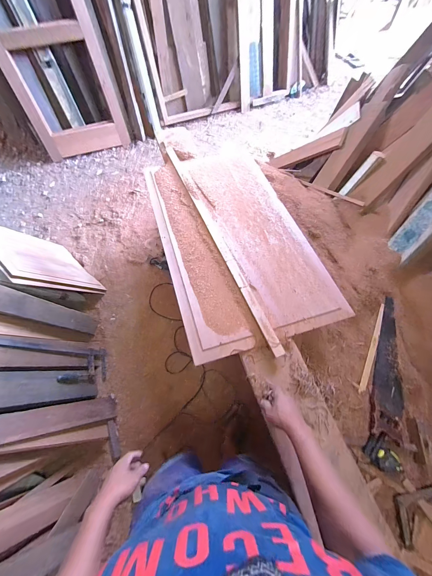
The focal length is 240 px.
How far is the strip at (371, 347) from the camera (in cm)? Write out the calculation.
Endpoints: (384, 304), (360, 393)
True span ~ 37.9 cm
Apparent span = sqrt((384 - 360)**2 + (393 - 304)**2) = 92 px
Depth = focal length * true span / apparent span = 240 * 37.9 / 92 = 98.9 cm
